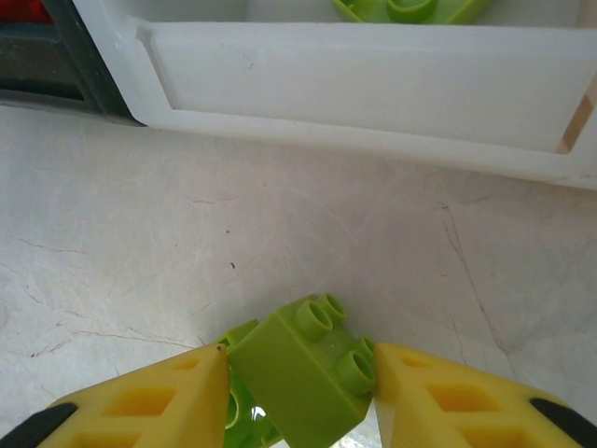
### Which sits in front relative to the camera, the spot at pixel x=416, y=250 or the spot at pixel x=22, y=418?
In this photo, of the spot at pixel x=416, y=250 and the spot at pixel x=22, y=418, the one closer to the camera is the spot at pixel x=416, y=250.

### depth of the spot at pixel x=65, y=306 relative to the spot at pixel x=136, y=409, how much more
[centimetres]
Seen from the camera, the spot at pixel x=65, y=306 lies further off than the spot at pixel x=136, y=409 by about 8.5 cm.

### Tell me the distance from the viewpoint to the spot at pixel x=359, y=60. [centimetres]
The distance from the camera to the spot at pixel x=359, y=60 is 7.2 cm.

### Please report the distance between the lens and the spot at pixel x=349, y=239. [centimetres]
From where the picture was taken, the spot at pixel x=349, y=239 is about 11.4 cm away.

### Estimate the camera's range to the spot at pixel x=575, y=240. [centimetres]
In camera coordinates, the spot at pixel x=575, y=240 has a depth of 9.4 cm.

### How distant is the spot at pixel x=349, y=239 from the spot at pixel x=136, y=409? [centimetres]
The vector from the spot at pixel x=136, y=409 to the spot at pixel x=349, y=239 has a length of 7.2 cm.

